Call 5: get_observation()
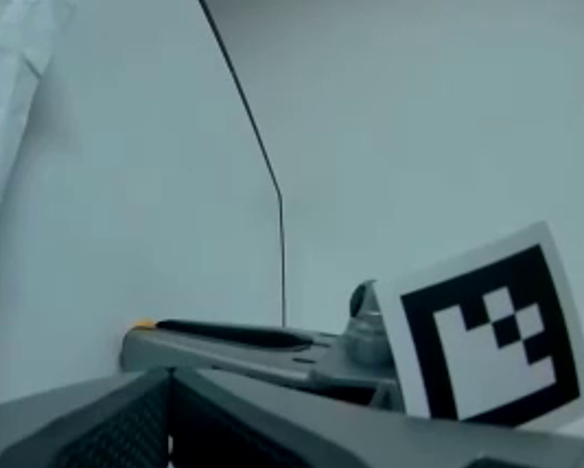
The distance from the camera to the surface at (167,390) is 3.8 inches.
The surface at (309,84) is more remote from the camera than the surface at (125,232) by 42.2 inches.
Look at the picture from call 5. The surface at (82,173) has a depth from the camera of 5.2 inches.
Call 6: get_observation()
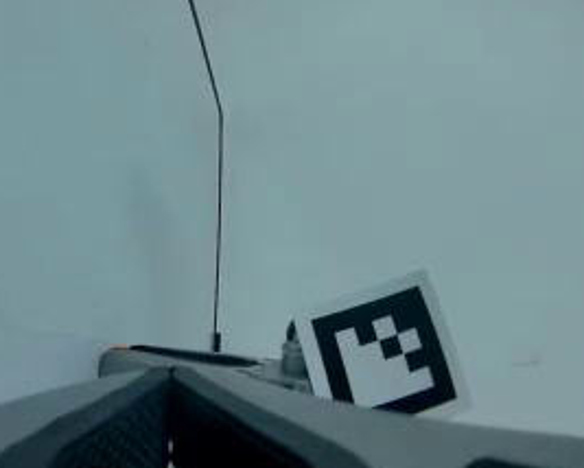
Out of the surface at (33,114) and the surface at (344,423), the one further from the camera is the surface at (33,114).
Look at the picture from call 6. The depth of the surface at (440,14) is 39.9 inches.
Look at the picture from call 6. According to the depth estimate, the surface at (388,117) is 36.5 inches from the camera.
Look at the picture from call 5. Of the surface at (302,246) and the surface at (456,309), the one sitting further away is the surface at (302,246).
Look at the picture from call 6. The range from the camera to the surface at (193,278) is 18.9 inches.
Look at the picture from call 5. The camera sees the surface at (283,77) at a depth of 49.9 inches.
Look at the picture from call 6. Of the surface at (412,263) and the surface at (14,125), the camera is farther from the surface at (412,263).
